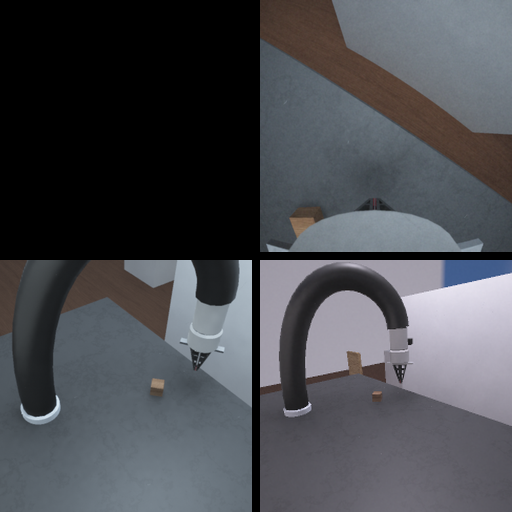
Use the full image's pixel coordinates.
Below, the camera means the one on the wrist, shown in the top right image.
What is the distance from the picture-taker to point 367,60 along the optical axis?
3.642 ft

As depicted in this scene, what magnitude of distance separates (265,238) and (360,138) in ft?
0.741

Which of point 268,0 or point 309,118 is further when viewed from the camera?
point 268,0

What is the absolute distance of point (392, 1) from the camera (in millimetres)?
449

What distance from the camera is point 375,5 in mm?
510

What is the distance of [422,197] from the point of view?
196mm

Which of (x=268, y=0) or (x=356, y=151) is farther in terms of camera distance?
(x=268, y=0)

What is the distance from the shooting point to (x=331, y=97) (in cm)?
18.8

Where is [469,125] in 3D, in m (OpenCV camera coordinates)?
(0.580, -0.002, 1.098)

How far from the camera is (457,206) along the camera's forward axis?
20.0cm

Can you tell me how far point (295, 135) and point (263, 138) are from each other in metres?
0.049

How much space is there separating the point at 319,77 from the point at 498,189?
5.183ft

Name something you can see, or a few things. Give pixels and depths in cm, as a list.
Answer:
- cube (305, 218): 15.4 cm

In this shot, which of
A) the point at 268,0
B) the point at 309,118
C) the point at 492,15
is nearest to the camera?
the point at 309,118

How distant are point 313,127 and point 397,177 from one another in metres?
0.114

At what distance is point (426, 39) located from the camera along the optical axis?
555 millimetres

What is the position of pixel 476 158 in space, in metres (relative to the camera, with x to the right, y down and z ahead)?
(0.690, 0.248, 1.172)

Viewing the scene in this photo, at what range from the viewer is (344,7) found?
0.605 m
